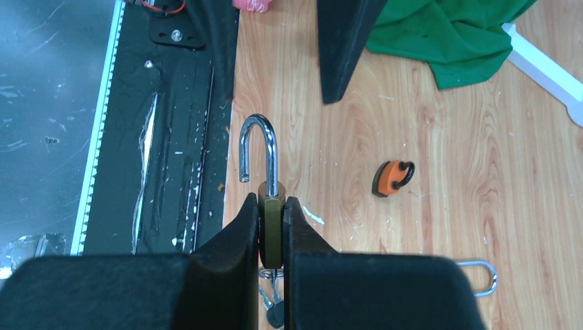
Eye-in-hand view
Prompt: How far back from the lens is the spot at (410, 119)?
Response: 414 millimetres

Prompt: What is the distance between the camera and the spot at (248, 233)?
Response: 93 millimetres

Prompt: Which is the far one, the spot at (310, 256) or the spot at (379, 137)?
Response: The spot at (379, 137)

